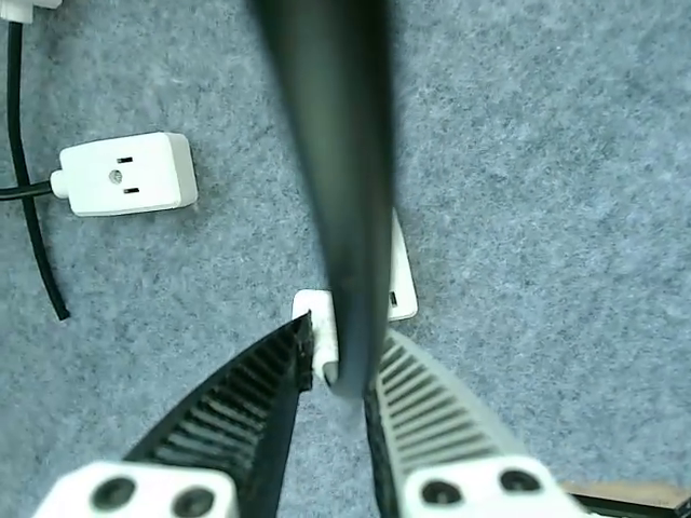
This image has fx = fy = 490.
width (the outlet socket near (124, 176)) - 2.9 cm
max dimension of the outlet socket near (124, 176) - 5.6 cm
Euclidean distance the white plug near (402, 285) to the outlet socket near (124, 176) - 11.7 cm
